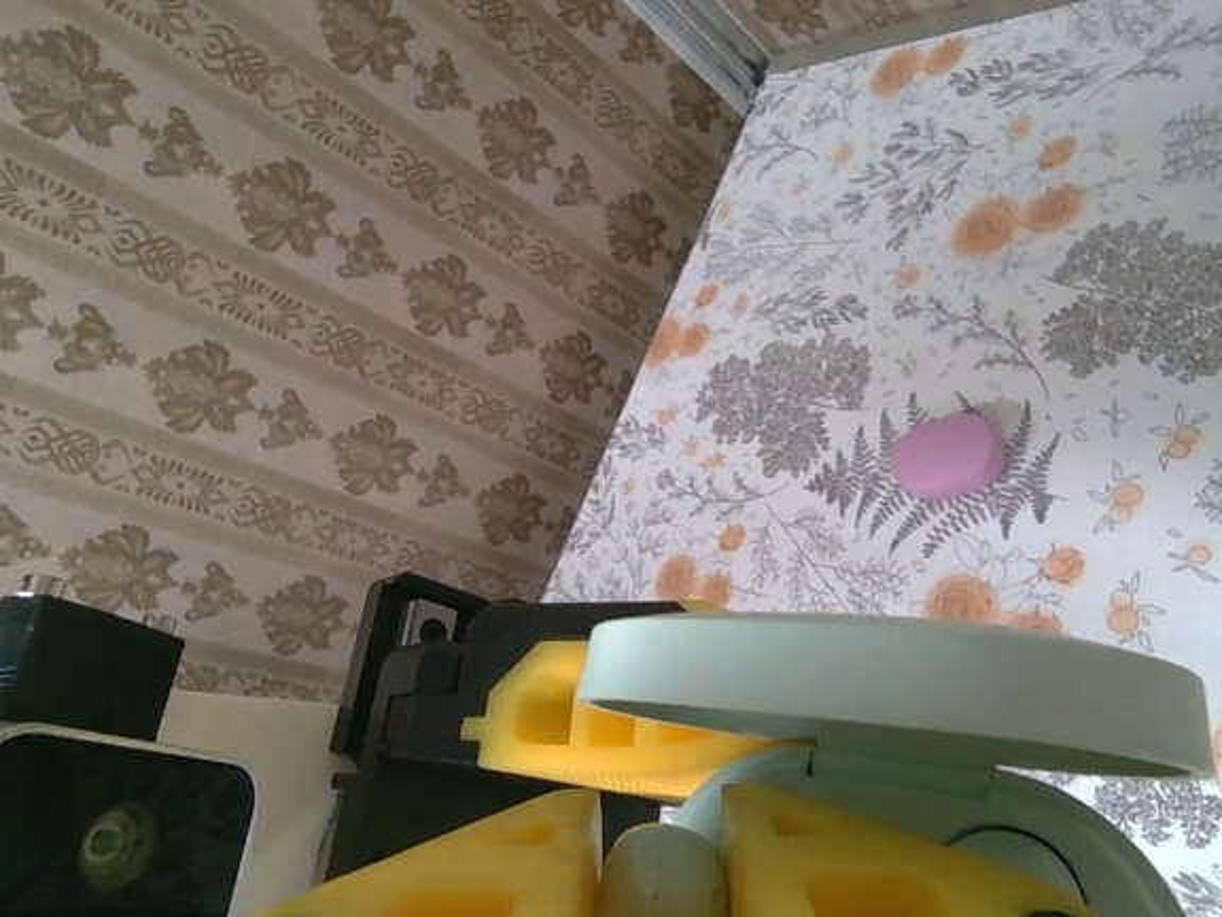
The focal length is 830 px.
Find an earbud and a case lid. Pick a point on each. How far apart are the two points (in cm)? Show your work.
Earbud: at (662, 913), depth ~ 8.3 cm
Case lid: at (889, 690), depth ~ 6.3 cm
Gap in the image plane ~ 3.2 cm
Depth gap = 8.3 - 6.3 = 2.0 cm
Distance = sqrt(gap in the image plane**2 + depth gap**2) = sqrt(3.2**2 + 2.0**2) = 3.8 cm
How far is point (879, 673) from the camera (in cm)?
6.4
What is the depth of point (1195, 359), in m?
0.392
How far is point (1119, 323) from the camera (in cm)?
42.5
